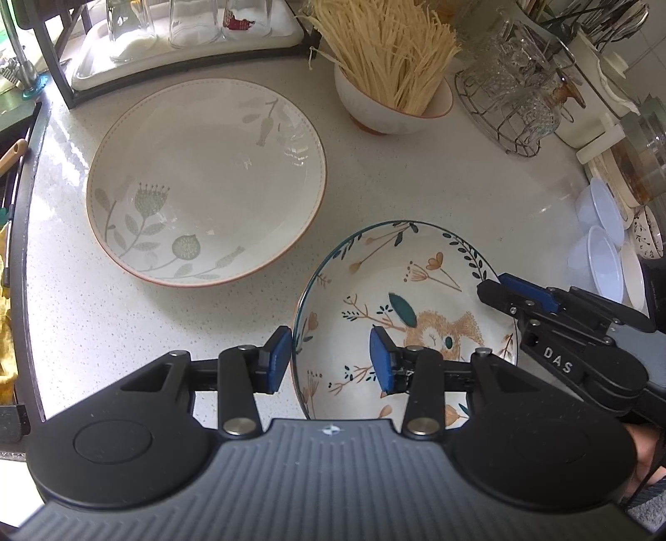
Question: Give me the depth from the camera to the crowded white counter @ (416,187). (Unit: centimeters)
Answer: 29 cm

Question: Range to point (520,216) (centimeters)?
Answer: 33 cm

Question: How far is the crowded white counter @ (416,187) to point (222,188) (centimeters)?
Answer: 18 cm

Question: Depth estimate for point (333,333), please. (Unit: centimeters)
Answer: 21 cm

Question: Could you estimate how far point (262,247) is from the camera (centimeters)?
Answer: 21 cm

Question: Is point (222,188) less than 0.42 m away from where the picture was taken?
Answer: Yes

